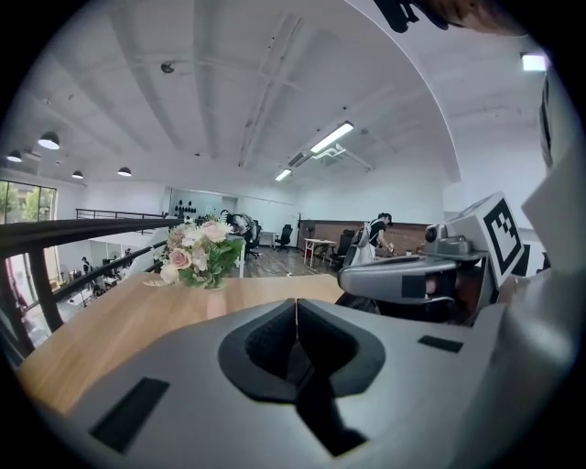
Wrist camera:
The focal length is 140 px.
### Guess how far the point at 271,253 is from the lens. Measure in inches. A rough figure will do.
189 inches

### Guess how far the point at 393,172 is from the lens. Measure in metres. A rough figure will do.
2.55 metres

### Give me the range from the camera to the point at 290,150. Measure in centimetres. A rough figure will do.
383 centimetres

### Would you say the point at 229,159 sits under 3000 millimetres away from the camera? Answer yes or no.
No

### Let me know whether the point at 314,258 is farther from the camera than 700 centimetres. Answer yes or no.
No

